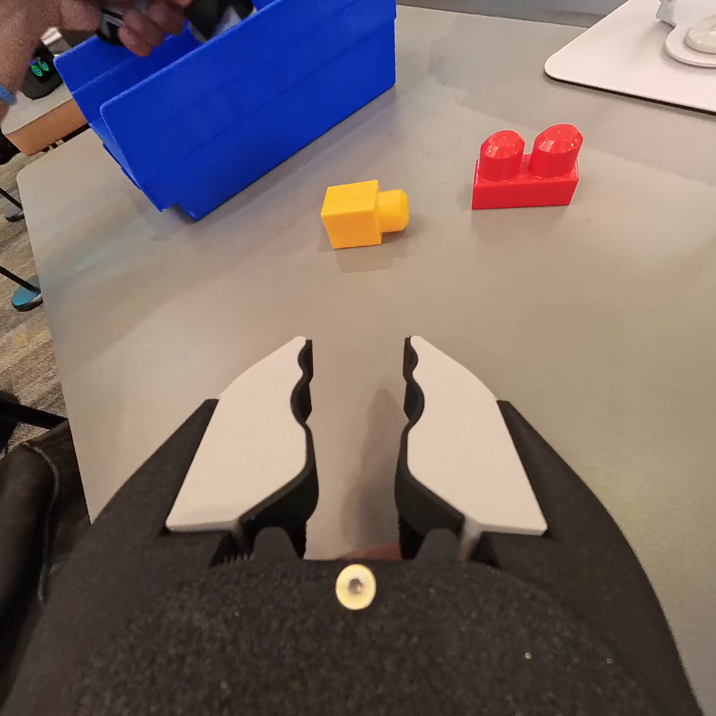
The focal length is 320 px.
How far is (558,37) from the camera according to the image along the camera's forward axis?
32.8cm

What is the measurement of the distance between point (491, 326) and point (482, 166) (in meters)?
0.114

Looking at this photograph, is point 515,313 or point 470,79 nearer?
point 515,313

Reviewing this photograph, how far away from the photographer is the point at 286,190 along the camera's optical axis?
0.309 meters

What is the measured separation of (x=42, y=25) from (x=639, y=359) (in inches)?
18.96

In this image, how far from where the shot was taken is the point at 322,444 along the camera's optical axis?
0.587 feet

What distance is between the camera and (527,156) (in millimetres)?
225

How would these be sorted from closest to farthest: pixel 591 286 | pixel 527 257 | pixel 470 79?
pixel 591 286 < pixel 527 257 < pixel 470 79

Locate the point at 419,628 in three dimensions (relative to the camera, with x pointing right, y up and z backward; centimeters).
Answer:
(0.9, -3.8, -4.4)

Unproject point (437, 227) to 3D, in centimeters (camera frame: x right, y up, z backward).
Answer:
(5.9, 9.6, -24.0)

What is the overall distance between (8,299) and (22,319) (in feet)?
0.879

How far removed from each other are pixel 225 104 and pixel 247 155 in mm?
42

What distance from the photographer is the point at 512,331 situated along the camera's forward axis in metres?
0.186

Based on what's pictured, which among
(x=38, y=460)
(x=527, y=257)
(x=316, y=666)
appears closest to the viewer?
(x=316, y=666)

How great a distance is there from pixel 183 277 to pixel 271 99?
0.173m

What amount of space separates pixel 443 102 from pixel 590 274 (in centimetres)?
24.2

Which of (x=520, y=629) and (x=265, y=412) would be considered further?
(x=265, y=412)

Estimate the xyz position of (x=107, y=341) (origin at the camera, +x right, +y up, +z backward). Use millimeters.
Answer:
(-203, 13, -263)

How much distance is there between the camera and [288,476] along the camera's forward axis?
70mm

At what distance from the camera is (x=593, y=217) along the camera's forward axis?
0.211 m

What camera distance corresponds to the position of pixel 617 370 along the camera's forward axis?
161 millimetres

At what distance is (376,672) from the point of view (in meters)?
0.040
